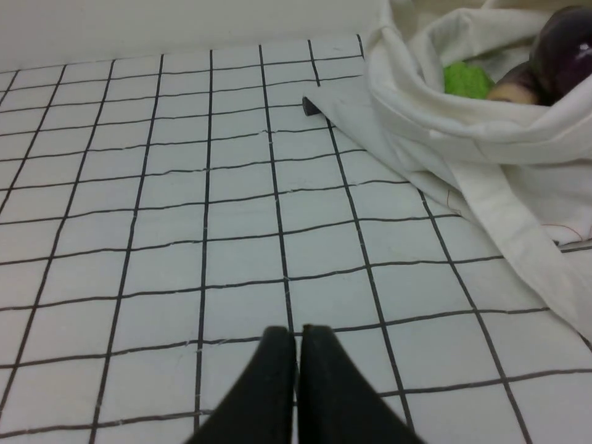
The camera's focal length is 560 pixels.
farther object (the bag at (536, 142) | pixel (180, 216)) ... Pixel (180, 216)
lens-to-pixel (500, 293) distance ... 29.9 centimeters
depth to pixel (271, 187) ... 37.8 centimeters
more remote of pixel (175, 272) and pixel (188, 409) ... Pixel (175, 272)
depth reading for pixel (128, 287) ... 31.5 centimeters
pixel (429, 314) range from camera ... 29.1 centimeters
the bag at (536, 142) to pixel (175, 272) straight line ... 20.2 centimeters
